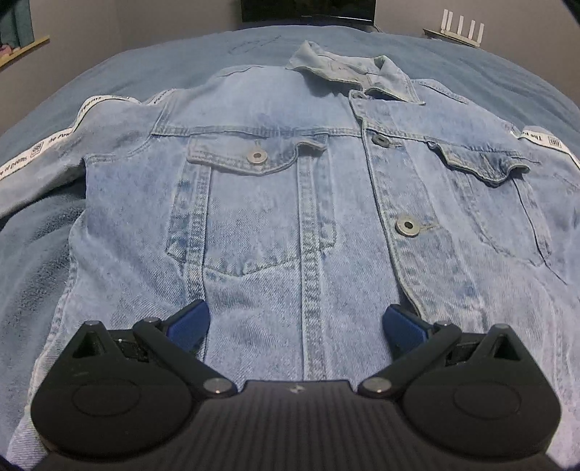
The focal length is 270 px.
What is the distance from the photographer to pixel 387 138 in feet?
0.800

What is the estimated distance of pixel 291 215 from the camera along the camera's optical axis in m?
0.191

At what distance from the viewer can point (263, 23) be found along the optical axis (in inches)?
48.40

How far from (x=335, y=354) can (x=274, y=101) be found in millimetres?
267

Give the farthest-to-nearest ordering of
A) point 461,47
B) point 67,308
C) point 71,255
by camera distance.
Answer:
point 461,47
point 71,255
point 67,308

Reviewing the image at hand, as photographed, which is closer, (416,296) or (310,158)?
(416,296)

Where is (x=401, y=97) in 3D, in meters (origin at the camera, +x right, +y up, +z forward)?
(0.139, 0.191, 0.304)

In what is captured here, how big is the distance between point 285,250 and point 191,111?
200mm

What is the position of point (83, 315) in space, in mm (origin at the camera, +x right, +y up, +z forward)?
(-116, -41, 110)

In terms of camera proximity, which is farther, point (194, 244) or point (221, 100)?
point (221, 100)

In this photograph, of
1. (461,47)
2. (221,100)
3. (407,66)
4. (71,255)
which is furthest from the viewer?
(461,47)

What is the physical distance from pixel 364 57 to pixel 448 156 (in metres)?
0.338

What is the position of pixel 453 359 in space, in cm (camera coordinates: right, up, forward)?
(5.8, -4.4, 8.1)

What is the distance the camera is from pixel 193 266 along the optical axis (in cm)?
15.7

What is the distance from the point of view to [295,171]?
217mm

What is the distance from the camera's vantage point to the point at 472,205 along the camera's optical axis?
7.92 inches

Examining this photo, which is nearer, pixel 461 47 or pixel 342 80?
pixel 342 80

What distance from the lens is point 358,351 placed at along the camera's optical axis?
0.404 feet

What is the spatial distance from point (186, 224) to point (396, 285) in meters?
0.144

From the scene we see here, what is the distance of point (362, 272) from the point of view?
154 millimetres

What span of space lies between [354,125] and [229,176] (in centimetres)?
13.9

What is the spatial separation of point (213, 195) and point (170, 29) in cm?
194.8

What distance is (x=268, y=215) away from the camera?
0.626 ft
